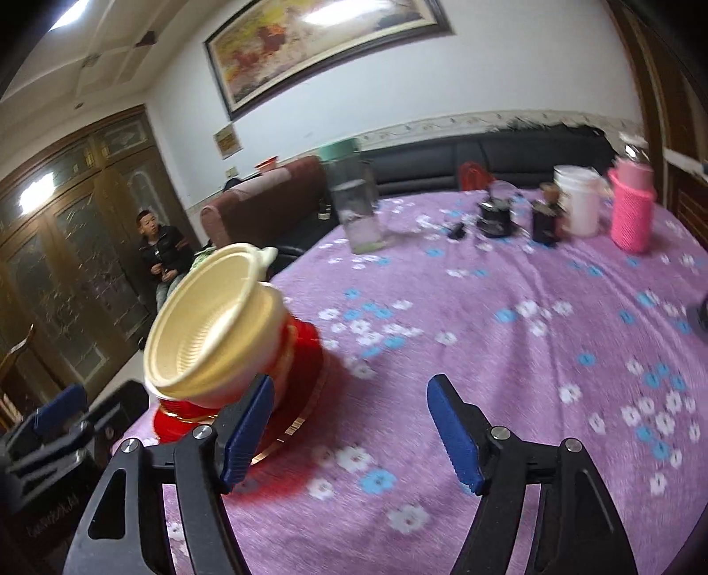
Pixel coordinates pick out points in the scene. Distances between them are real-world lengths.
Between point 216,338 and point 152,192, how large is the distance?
3.379 meters

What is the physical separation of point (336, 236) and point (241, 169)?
215.8 cm

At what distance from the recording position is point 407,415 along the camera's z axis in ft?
0.673

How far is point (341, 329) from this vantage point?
32.4 cm

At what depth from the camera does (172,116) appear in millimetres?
1975

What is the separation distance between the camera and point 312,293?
1.347ft

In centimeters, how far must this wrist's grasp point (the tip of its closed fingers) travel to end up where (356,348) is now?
16.0

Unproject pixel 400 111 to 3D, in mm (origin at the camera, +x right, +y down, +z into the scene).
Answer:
(314, -1217, 1371)

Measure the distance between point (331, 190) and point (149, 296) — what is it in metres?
3.013

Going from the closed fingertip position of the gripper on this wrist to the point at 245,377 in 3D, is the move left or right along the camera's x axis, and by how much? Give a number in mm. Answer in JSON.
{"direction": "left", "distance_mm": 74}

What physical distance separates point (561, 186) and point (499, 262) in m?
0.190

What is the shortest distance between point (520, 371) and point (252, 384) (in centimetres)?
21.2

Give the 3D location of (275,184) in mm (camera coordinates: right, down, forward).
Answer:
(-431, -695, 1416)

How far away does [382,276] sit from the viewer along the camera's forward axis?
0.395m

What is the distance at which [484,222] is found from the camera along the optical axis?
39.5 cm

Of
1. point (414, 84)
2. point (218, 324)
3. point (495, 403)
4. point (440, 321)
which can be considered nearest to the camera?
point (495, 403)

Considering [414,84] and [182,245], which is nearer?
[414,84]

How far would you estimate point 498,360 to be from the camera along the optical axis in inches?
8.53

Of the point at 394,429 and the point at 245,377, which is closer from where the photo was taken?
the point at 245,377

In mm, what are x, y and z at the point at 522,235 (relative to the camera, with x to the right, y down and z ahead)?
(284, -113, 372)

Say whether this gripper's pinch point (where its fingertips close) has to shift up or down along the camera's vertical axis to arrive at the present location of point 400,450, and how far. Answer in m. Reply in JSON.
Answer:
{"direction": "down", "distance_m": 0.073}

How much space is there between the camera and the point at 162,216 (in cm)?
250.8

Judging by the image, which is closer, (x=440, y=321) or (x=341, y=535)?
(x=341, y=535)

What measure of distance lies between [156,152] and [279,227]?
8.132 feet

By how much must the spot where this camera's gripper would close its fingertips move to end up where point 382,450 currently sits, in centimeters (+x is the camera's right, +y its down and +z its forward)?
(2.4, 7.5, 5.7)

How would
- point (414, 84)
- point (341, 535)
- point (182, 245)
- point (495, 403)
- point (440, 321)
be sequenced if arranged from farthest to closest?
point (182, 245) → point (414, 84) → point (440, 321) → point (495, 403) → point (341, 535)

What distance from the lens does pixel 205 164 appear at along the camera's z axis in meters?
2.287
